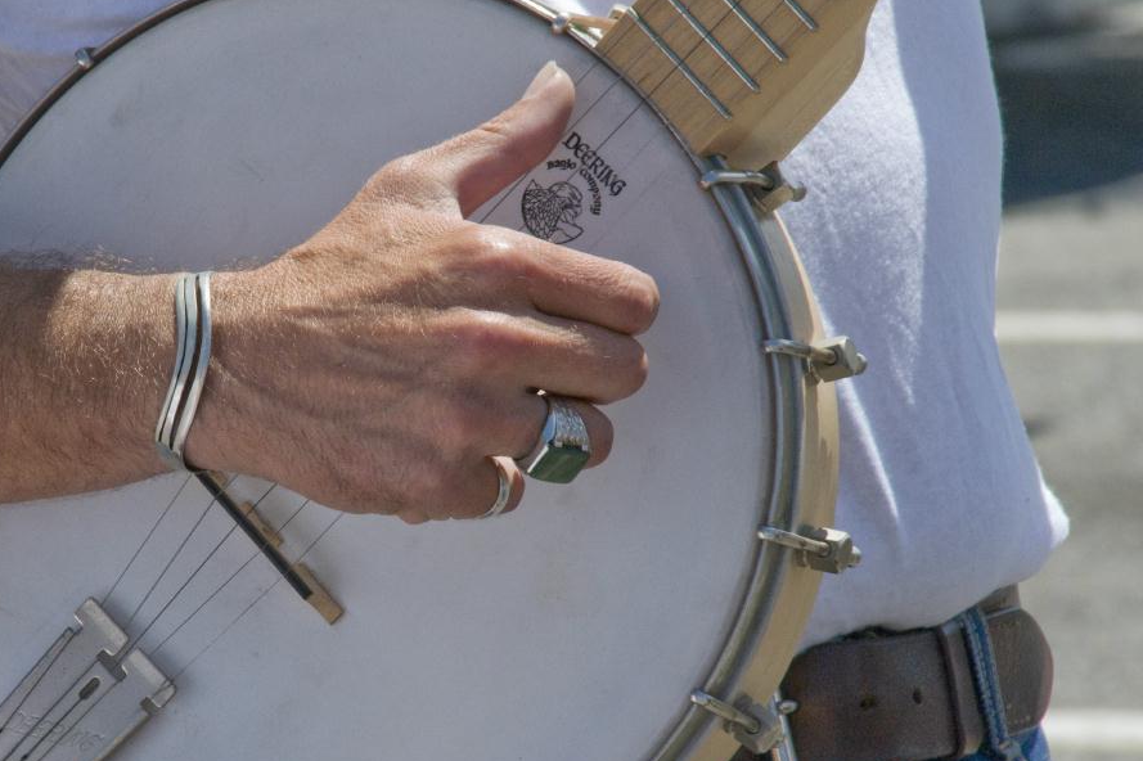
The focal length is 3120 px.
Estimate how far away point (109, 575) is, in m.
1.052
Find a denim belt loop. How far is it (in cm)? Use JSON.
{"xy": [988, 685], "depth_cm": 108.1}
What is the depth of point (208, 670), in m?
1.041
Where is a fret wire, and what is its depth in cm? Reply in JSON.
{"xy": [736, 8], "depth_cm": 96.2}
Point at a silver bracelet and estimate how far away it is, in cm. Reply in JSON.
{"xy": [185, 367], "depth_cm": 96.3}
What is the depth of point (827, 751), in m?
1.050
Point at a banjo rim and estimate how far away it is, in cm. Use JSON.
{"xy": [763, 589], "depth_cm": 95.6}
